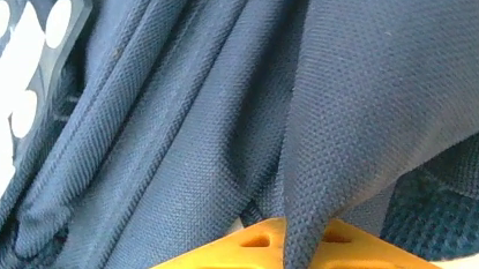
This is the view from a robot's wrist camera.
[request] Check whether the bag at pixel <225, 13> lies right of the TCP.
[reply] No.
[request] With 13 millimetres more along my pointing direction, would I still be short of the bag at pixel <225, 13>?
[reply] Yes.
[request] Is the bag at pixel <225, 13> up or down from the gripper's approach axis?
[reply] Up.
